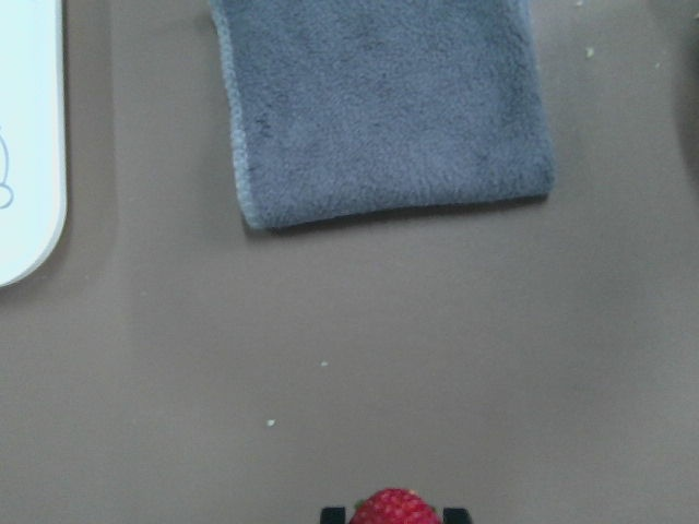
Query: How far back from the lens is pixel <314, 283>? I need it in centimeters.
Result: 20.6 cm
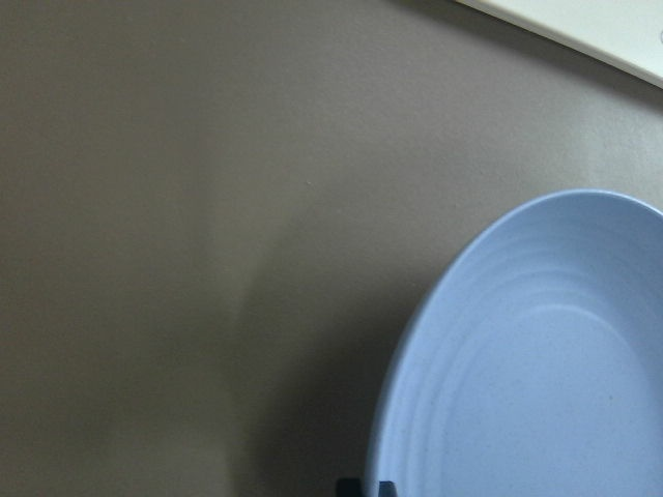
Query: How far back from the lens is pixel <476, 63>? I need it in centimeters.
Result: 23.5 cm
